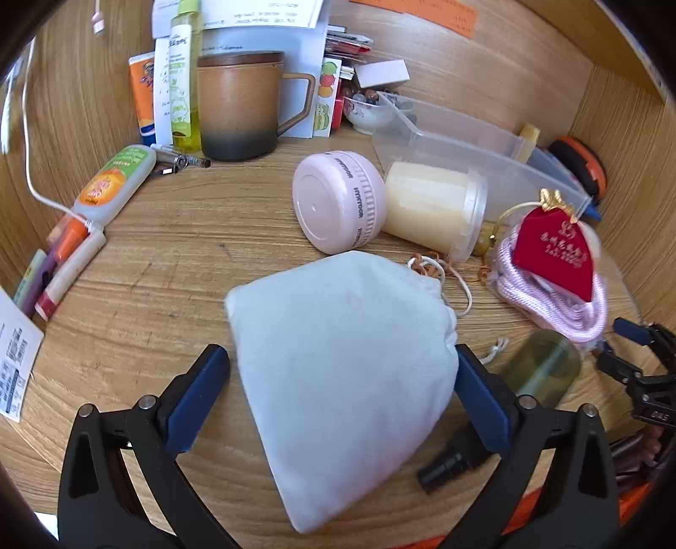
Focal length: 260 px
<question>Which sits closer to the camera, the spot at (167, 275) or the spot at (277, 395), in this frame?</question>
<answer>The spot at (277, 395) sits closer.</answer>
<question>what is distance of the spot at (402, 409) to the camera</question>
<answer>0.088 m, roughly.</answer>
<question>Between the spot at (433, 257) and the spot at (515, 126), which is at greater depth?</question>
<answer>Probably the spot at (515, 126).</answer>
